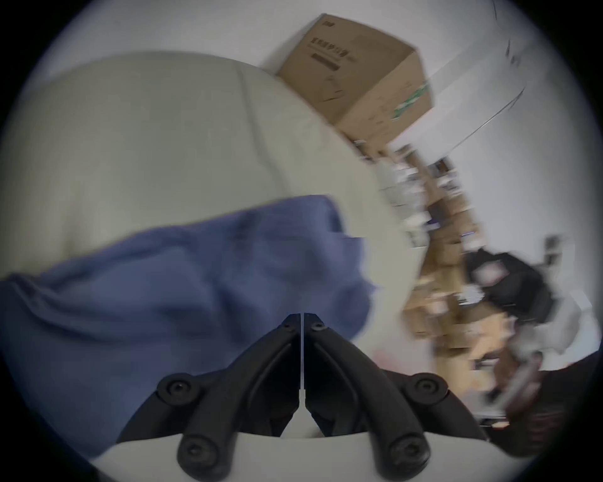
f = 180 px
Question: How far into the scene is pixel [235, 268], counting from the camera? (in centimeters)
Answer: 14.6

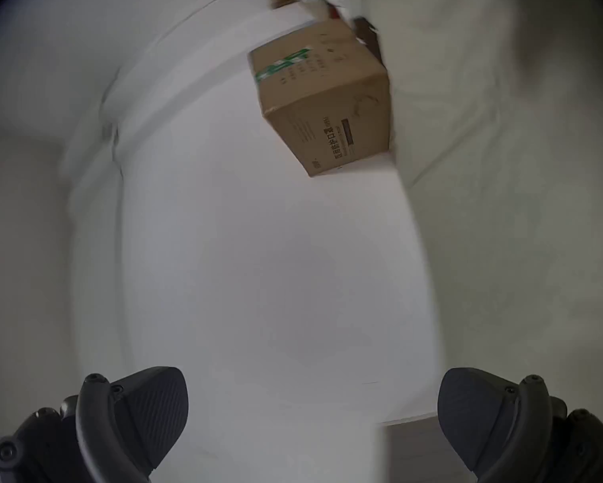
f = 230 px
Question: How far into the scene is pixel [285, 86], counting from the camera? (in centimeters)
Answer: 75.3

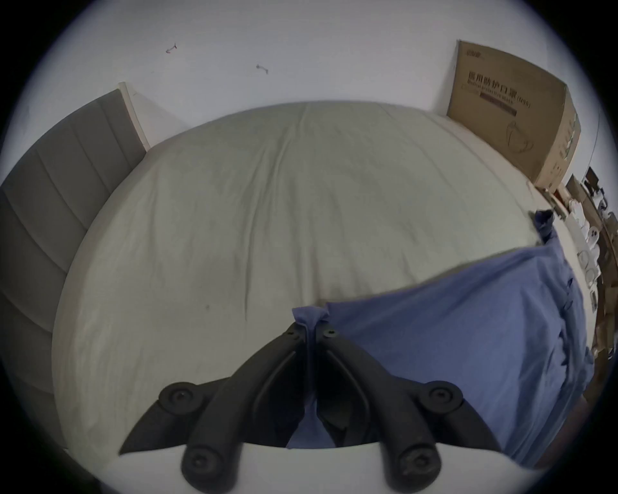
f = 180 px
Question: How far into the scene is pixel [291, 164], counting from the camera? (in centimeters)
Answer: 25.5

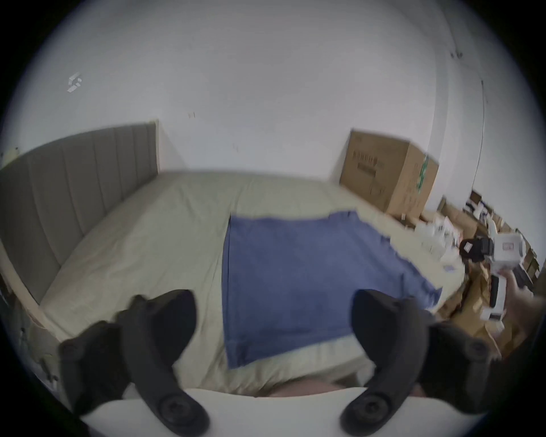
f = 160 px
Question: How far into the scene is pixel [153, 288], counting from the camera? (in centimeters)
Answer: 27.1

